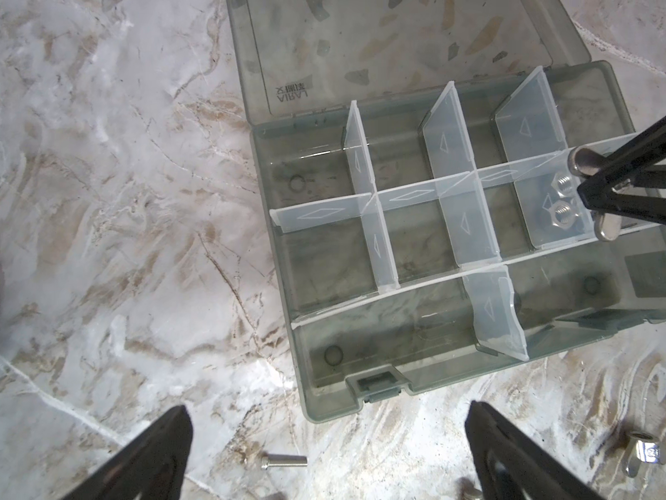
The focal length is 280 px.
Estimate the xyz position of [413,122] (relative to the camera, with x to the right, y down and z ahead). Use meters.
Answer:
(0.071, -0.105, 0.254)

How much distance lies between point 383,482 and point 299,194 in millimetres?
230

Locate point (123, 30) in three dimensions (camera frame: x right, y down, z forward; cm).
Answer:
(-19.4, -18.9, 26.8)

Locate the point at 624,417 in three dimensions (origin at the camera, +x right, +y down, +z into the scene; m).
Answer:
(0.251, 0.135, 0.238)

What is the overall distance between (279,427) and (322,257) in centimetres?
13.1

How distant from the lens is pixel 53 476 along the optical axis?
7.97 inches

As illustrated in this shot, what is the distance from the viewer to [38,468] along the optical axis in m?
0.203

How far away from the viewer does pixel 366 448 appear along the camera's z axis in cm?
22.0

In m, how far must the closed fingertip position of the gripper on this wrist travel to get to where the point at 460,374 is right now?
0.132

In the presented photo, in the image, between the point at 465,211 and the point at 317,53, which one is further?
the point at 317,53

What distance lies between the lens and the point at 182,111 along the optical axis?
0.849 ft

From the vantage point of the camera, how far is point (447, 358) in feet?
0.772

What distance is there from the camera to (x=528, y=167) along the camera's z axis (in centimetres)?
22.7

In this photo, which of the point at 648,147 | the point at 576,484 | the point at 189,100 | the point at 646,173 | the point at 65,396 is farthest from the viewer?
the point at 189,100

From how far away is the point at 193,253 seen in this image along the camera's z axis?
0.238 meters

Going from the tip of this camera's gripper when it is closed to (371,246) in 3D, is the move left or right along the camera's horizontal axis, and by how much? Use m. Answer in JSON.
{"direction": "right", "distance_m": 0.032}

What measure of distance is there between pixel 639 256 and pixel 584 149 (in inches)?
5.39

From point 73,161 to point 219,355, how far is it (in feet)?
0.659

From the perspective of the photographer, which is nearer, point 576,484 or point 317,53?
point 576,484

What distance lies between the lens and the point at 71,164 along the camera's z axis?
244 mm

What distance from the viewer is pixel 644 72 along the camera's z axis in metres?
0.300

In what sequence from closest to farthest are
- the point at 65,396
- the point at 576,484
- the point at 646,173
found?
the point at 576,484 → the point at 646,173 → the point at 65,396

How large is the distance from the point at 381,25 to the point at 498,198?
195 millimetres

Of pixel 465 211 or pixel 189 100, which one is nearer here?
pixel 465 211

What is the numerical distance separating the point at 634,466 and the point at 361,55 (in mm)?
415

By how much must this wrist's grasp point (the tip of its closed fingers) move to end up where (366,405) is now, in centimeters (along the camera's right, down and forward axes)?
(2.8, 6.4, 13.4)

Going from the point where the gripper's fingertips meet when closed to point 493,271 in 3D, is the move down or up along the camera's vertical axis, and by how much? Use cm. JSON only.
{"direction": "up", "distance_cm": 3.9}
